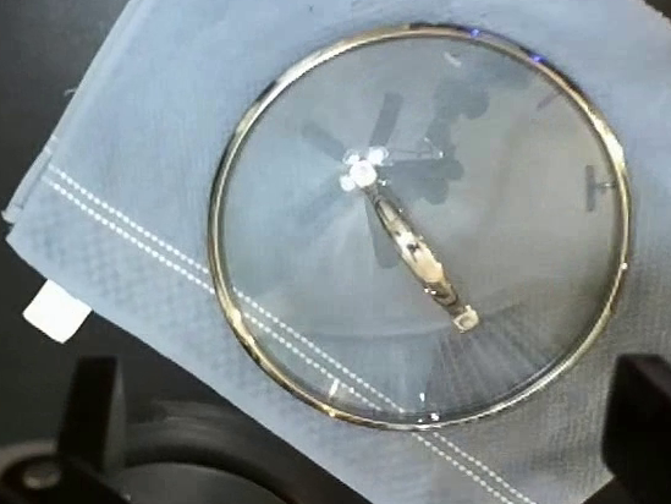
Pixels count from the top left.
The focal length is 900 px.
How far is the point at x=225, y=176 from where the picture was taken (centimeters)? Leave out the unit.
55.4
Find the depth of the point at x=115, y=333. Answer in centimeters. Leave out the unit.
58.4
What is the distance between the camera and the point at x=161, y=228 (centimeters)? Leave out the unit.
56.8
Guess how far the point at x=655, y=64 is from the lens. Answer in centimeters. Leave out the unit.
53.8
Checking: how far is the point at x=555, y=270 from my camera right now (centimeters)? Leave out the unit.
56.4
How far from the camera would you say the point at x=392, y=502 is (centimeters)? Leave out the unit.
60.1
